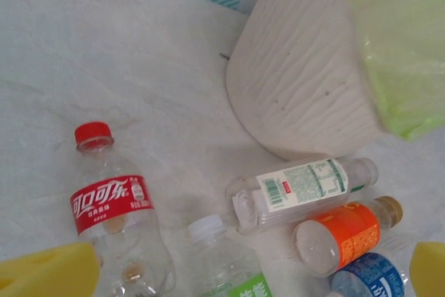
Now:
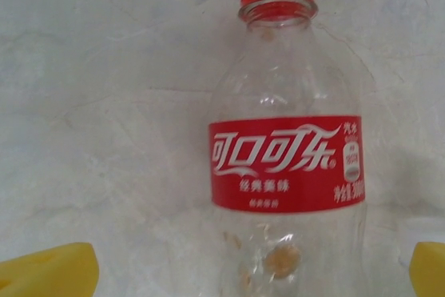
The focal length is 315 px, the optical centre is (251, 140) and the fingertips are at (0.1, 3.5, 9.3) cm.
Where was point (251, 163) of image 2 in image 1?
[91, 203]
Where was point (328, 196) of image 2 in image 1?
[128, 206]
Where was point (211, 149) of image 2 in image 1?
[72, 208]
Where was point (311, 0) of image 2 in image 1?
[109, 136]
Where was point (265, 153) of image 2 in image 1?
[96, 197]
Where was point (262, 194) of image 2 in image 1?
[98, 214]
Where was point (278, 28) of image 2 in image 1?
[98, 152]
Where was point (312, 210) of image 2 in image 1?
[122, 213]
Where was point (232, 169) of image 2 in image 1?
[83, 210]
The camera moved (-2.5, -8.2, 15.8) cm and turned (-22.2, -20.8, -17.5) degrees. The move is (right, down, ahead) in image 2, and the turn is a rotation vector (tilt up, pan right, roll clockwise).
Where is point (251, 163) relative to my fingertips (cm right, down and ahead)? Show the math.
Match in image 1: (91, 203)
Lens distortion: small
Without the rotation = (91, 203) rotated by (22.2, 20.8, 17.5) degrees = (223, 49)
Parallax in y = 49 - 163 = -114 px
Pixels from centre = 49 - 140 = -91 px
Depth = (focal length * move down - pixels from centre * move ahead) / parallax = (315 * (-8.2) - (-91) * 15.8) / (-114) = (-2583 - (-1437.8)) / (-114) = -1145.2 / (-114) = 10.0 cm
Right of the camera = (x - centre x) * depth / focal length = (251 - 251) * 10.0 / 315 = 0.0 cm
Down from the camera = (y - centre y) * depth / focal length = (163 - 140) * 10.0 / 315 = 0.7 cm
From the fingertips = (right, down, depth) - fingertips = (0.0, 0.7, 10.0) - (0.1, 3.5, 9.3) = (-0.1, -2.8, 0.7) cm
Between the fingers? no
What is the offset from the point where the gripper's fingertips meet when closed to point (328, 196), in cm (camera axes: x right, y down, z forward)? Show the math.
Match in image 1: (128, 206)
Lens distortion: small
Without the rotation = (128, 206) rotated by (22.2, 20.8, 17.5) degrees = (252, 62)
Parallax in y = 62 - 196 = -134 px
Pixels from centre = 62 - 140 = -78 px
Depth = (focal length * move down - pixels from centre * move ahead) / parallax = (315 * (-8.2) - (-78) * 15.8) / (-134) = (-2583 - (-1232.4)) / (-134) = -1350.6 / (-134) = 10.1 cm
Right of the camera = (x - centre x) * depth / focal length = (328 - 251) * 10.1 / 315 = 2.5 cm
Down from the camera = (y - centre y) * depth / focal length = (196 - 140) * 10.1 / 315 = 1.8 cm
From the fingertips = (right, down, depth) - fingertips = (2.5, 1.8, 10.1) - (0.1, 3.5, 9.3) = (2.4, -1.7, 0.8) cm
Between the fingers? maybe
